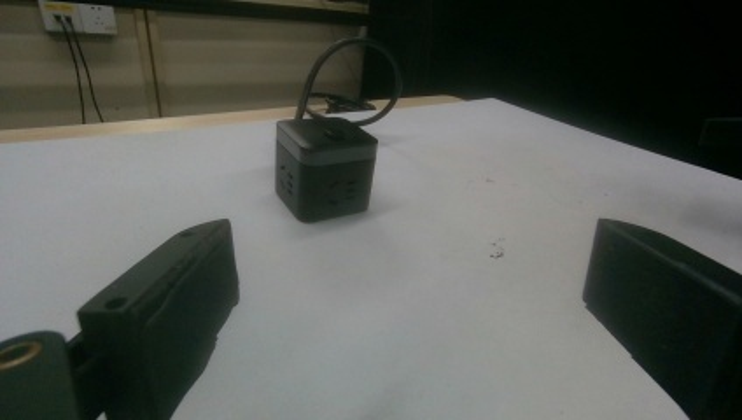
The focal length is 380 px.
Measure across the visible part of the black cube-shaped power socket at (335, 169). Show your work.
True span ≈ 7.4 cm
Edge pixels: (275, 169), (373, 169)
Span in the image = 373 - 275 = 98 px
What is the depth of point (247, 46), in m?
1.482
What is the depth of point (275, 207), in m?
0.285
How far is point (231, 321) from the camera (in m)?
0.187
